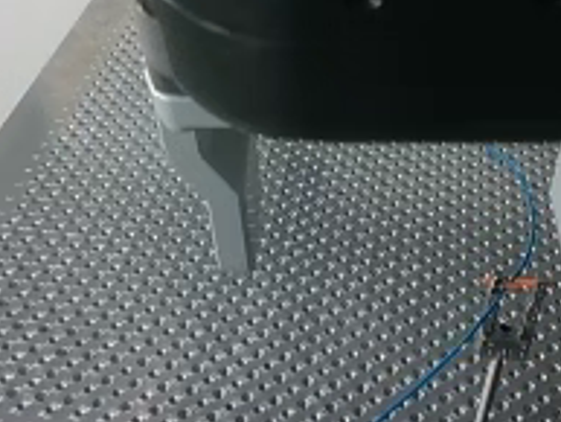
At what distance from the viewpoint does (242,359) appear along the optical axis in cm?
65.2

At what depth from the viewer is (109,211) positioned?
777 millimetres

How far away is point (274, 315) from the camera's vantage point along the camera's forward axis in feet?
2.245

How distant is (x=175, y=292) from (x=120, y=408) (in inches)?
4.52

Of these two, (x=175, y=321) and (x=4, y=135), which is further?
(x=4, y=135)

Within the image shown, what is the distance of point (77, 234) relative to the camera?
29.72 inches

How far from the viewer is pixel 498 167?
2.726 ft

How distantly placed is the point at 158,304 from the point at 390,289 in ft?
0.604

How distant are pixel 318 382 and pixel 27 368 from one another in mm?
207

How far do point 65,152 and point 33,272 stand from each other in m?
0.159

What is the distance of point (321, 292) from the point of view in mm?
704

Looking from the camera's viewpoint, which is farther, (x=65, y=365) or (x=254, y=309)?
(x=254, y=309)

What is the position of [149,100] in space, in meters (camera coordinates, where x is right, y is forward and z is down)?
(-0.132, 0.910, -0.112)

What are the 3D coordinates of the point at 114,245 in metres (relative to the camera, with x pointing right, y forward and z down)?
(-0.137, 0.745, 0.029)

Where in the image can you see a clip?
(513, 312)

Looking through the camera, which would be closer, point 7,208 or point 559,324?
point 559,324

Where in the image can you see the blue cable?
(414,391)

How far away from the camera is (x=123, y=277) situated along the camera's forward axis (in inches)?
28.15

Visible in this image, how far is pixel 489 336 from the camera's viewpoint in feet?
1.693
